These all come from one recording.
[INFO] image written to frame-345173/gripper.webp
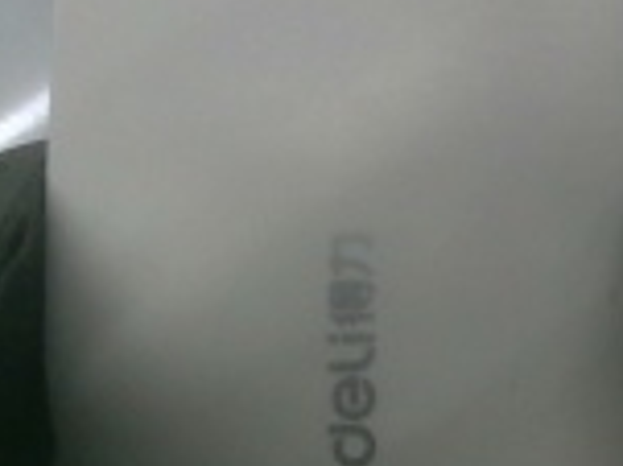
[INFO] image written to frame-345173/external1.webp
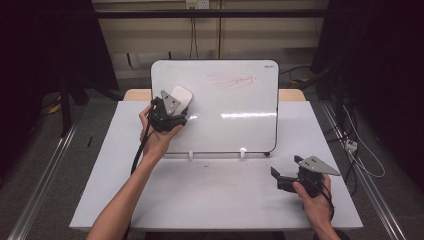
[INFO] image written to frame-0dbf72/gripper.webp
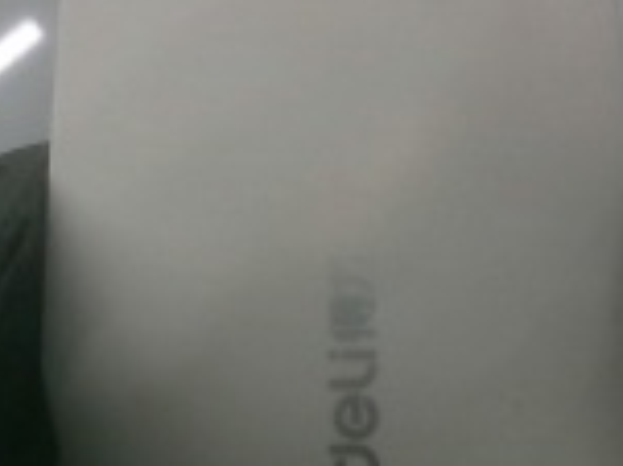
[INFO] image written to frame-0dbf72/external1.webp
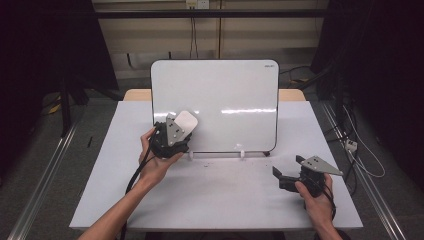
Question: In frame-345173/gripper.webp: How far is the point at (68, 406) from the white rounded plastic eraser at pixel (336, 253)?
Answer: About 3.0 centimetres

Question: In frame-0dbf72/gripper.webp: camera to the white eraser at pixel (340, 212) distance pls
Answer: About 9.1 centimetres

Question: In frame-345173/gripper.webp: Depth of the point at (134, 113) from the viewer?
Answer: About 9.0 centimetres

